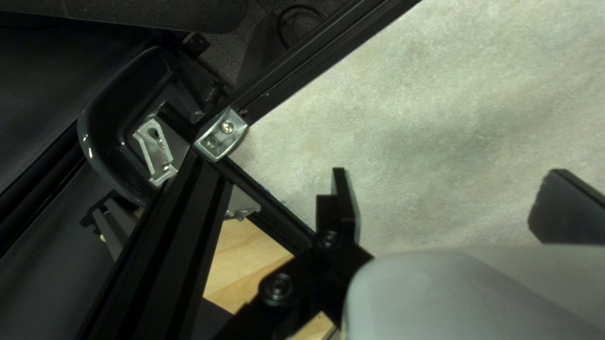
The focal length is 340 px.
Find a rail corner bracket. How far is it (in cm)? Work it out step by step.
Position in the image: (222, 134)
Edges: (202, 153), (239, 116)
Apparent span = sqrt((239 - 202)^2 + (153 - 116)^2) = 52 px
Physical span: about 3.5 cm
Distance from the camera = focal length * physical span / apparent span = 340 * 3.5 / 52 = 22.9 cm
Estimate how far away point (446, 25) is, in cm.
19.2
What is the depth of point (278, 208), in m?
0.267
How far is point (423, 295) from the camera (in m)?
0.070
